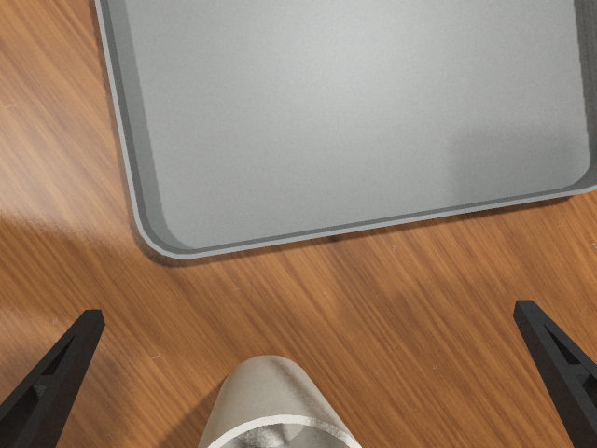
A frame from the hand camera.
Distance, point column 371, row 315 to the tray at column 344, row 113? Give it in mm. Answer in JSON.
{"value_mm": 111}
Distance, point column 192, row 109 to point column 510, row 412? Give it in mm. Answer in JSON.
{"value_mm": 245}
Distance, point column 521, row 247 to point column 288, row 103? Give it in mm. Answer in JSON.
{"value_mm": 153}
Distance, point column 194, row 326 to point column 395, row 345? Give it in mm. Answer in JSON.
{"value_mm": 111}
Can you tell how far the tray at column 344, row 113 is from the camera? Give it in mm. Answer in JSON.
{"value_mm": 290}
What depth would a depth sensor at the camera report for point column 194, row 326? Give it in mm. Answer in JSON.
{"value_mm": 293}
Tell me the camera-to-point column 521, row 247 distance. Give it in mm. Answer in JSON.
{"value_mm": 310}
